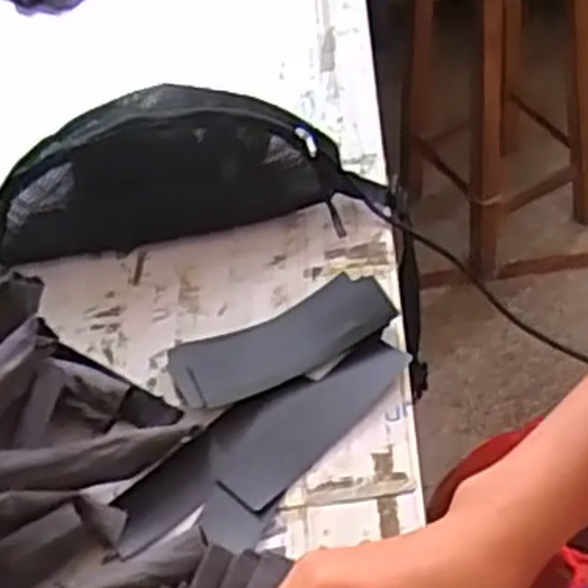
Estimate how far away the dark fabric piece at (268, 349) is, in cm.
65.7
